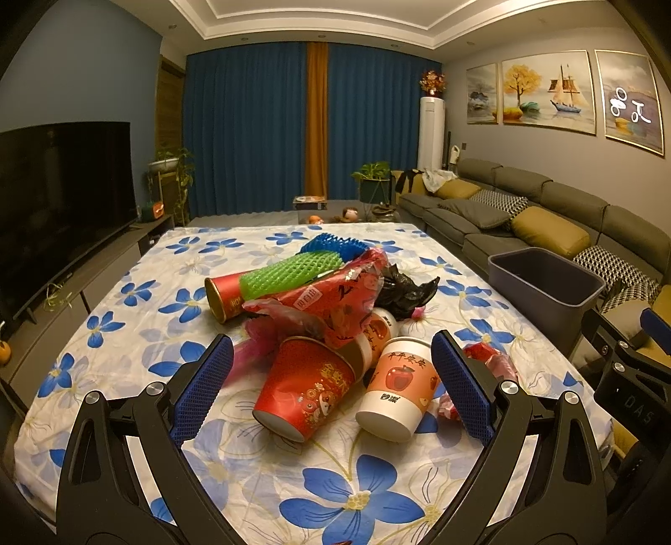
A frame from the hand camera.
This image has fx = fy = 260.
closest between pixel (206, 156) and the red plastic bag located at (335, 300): red plastic bag located at (335, 300)
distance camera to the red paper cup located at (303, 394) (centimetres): 18
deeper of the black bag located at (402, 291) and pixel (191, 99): pixel (191, 99)
